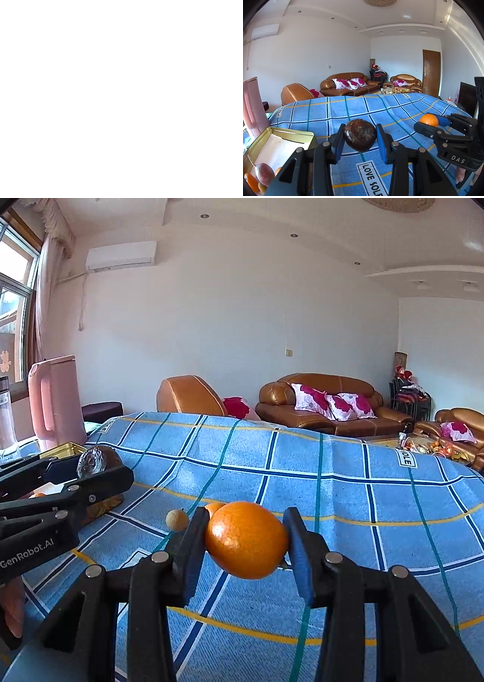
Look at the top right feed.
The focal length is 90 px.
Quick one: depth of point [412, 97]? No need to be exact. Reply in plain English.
It's 0.43 meters away.
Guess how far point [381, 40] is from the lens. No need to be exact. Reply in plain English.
Close to 3.77 meters.
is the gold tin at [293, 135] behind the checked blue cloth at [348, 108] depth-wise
no
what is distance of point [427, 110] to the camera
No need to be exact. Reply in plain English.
Looks like 0.35 meters.
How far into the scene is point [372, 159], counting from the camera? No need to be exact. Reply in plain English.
Maybe 0.18 meters.
